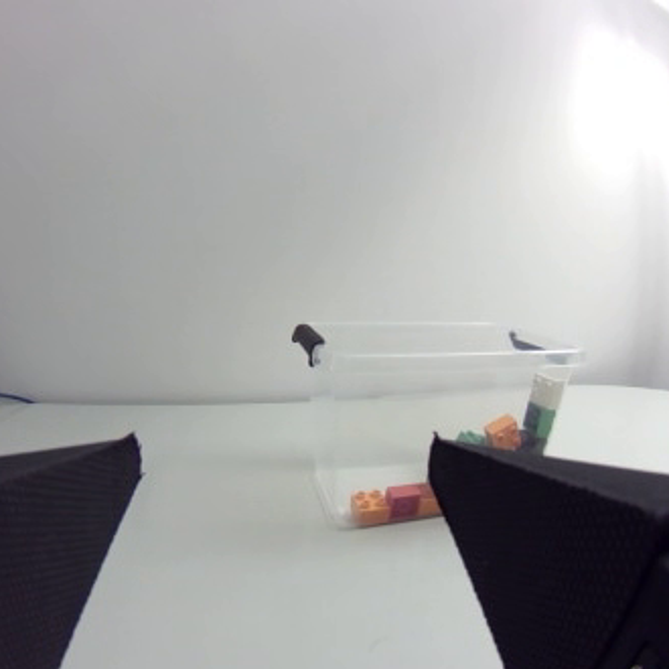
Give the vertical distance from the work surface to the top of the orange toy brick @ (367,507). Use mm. Its top is 34 millimetres up.
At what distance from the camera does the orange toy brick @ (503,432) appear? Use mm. 412 millimetres from the camera.
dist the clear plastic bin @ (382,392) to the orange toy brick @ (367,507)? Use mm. Best guess: 121 millimetres.
